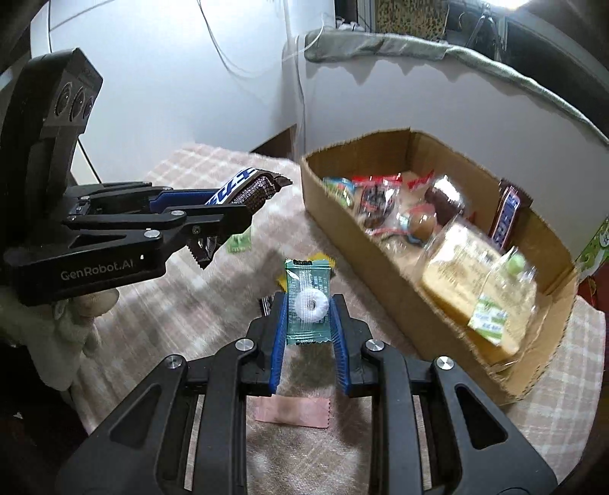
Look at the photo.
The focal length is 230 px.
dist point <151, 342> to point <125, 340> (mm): 35
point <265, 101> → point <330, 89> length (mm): 195
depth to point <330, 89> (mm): 588
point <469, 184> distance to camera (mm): 209
